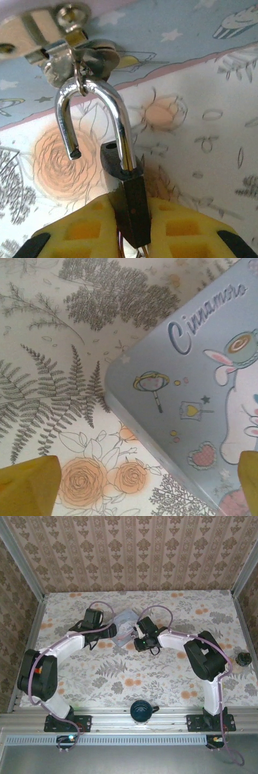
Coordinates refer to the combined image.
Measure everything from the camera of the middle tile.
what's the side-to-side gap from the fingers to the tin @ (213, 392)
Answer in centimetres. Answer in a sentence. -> The TCP must translate sideways to align with the tin @ (213, 392), by 4.2 cm right.
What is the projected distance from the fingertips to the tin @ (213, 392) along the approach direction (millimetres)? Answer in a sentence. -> Moving straight along its axis, the tool tip reaches the level of the tin @ (213, 392) after 50 mm.
